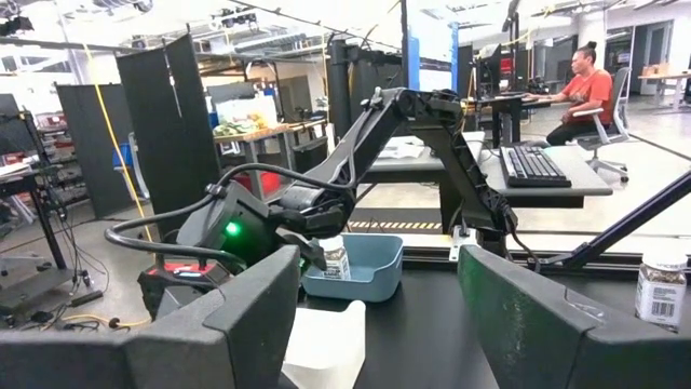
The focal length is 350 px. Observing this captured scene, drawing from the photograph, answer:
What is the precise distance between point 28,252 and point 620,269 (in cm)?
473.5

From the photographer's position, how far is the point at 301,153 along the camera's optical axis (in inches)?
168.20

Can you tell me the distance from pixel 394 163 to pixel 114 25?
18.454 ft

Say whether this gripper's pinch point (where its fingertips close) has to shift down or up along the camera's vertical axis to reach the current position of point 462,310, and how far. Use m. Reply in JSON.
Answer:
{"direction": "down", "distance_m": 0.172}

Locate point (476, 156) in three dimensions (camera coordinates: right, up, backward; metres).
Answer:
(0.417, 0.135, -1.137)

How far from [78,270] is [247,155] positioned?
1.730m

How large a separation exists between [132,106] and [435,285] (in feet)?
10.961

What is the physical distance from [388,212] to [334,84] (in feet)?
7.849

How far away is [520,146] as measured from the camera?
136.4 centimetres

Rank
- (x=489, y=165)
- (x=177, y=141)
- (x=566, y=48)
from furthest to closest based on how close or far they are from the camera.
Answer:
1. (x=566, y=48)
2. (x=177, y=141)
3. (x=489, y=165)

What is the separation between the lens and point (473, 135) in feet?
4.643

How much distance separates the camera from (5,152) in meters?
2.423

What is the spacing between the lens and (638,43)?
4.478 m

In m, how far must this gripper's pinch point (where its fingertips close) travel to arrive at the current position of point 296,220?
0.260

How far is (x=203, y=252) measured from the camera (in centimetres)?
30.3

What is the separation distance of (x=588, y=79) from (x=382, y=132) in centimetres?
396.6

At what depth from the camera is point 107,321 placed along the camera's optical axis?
2.343 meters

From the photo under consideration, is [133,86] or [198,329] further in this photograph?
[133,86]

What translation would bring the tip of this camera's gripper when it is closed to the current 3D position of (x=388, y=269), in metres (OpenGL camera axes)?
(0.060, -0.108, -0.509)

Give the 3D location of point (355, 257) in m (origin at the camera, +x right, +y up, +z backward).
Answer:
(0.015, -0.130, -0.761)

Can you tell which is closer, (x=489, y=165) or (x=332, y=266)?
(x=332, y=266)

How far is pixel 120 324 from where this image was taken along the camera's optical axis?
227.8cm

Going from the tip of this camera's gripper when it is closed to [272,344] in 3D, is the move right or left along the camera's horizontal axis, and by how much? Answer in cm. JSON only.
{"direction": "left", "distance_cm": 2.8}

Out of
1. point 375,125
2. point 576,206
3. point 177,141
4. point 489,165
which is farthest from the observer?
point 177,141

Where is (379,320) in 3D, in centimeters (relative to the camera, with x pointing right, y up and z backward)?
(5.3, -20.9, -59.5)

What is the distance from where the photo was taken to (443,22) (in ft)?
4.334

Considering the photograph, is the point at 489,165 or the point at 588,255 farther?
the point at 489,165
